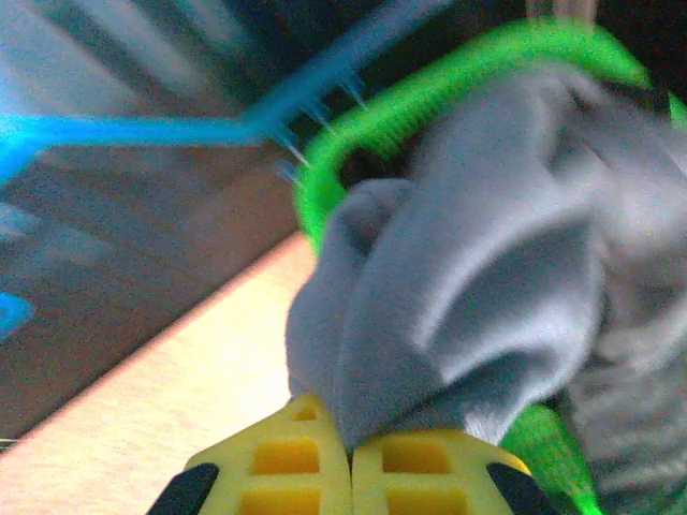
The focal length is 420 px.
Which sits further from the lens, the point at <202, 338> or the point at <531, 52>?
The point at <202, 338> is farther.

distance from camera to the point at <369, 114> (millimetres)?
Maybe 363 millimeters.

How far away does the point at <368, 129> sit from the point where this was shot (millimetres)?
Estimated at 362 millimeters.

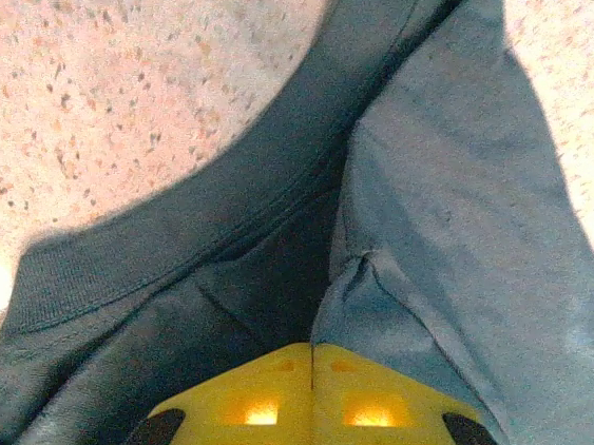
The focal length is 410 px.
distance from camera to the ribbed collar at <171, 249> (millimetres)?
Maybe 146 millimeters.

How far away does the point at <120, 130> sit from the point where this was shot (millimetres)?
Estimated at 133 millimeters.

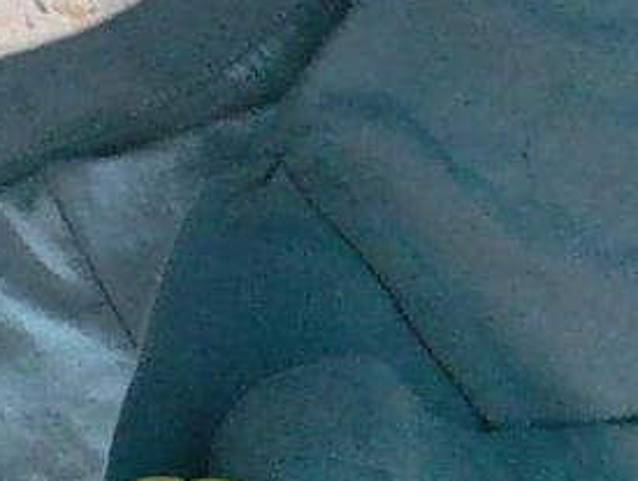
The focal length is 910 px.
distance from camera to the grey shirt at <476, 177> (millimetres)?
Maybe 222 millimeters.

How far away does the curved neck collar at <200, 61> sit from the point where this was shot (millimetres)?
Estimated at 210 millimeters.

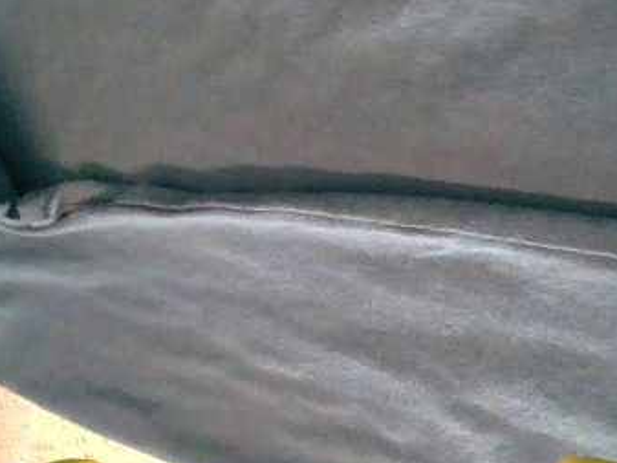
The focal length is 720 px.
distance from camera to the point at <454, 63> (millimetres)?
Maybe 177 millimeters.

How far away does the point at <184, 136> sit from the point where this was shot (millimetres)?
Estimated at 242 millimeters.

